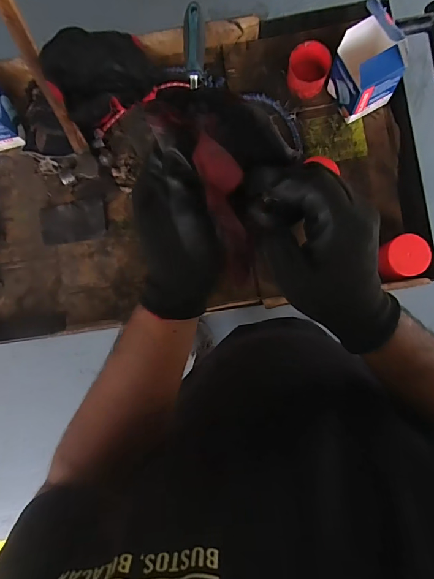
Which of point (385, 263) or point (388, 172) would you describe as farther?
point (388, 172)

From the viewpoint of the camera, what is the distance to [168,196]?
0.260 meters

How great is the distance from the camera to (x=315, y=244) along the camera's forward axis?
248 mm

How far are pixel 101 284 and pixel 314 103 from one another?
479 millimetres

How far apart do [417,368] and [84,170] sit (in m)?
0.574

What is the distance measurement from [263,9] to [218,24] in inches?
53.23

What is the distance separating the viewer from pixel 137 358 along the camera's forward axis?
0.310 m

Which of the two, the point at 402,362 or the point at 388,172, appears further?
the point at 388,172

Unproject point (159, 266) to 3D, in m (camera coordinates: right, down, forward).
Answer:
(-0.047, -0.018, 0.294)

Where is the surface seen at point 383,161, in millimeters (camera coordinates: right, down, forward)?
(282, -217, 616)

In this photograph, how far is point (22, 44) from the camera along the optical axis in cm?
60.7

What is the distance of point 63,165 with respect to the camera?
2.120ft

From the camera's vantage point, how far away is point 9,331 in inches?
25.25

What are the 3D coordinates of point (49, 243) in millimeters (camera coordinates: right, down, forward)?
(-292, -80, 637)

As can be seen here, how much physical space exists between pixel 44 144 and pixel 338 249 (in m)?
0.615

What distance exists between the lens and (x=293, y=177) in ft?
0.800

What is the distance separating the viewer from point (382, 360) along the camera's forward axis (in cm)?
28.6

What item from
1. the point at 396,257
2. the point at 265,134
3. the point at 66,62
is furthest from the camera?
the point at 66,62

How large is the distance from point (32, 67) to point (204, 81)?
0.287m

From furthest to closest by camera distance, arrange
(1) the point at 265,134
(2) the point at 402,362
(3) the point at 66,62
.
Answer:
(3) the point at 66,62
(2) the point at 402,362
(1) the point at 265,134

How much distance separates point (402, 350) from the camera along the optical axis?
0.283m

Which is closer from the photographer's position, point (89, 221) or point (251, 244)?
point (251, 244)

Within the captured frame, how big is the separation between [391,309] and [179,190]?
0.188 metres
